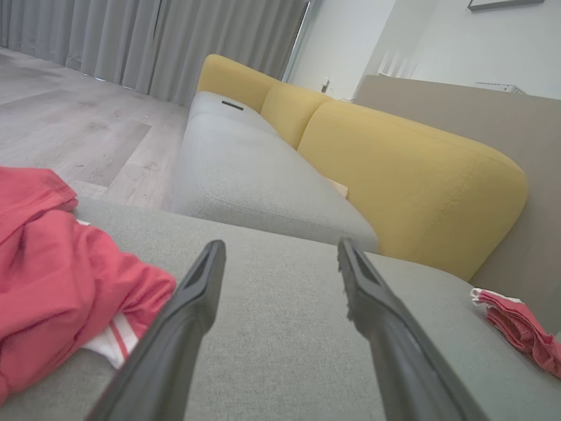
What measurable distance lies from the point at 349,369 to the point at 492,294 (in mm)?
382

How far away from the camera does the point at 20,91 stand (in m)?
1.791

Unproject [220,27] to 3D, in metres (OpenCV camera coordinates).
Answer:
(-0.669, -2.041, 3.234)

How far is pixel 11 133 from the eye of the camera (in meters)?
1.250

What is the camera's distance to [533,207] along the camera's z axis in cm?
81.1

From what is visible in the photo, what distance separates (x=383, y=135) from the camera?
1042 mm

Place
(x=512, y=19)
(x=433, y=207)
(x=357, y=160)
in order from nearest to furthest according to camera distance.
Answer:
(x=433, y=207) → (x=357, y=160) → (x=512, y=19)

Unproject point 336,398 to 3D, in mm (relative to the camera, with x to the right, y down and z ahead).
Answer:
(49, 163, 237)

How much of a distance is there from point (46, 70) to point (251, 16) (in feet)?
7.017

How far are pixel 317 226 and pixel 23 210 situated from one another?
59.5 cm

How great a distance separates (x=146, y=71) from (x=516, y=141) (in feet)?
11.499

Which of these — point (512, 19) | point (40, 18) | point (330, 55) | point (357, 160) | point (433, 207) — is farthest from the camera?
point (40, 18)

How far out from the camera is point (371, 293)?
76 mm

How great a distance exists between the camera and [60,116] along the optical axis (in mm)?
1666

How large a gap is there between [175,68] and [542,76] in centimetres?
331.4

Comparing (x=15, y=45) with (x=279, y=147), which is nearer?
(x=279, y=147)

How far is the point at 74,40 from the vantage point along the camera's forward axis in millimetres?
2938

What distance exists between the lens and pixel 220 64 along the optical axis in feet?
8.719

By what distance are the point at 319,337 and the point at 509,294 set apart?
2.705 feet

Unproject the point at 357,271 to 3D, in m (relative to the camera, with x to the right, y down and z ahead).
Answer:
(0.024, 0.018, 0.086)

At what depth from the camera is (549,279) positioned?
0.732 metres

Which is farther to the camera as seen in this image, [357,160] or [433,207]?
[357,160]

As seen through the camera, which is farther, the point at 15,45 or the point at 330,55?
the point at 15,45
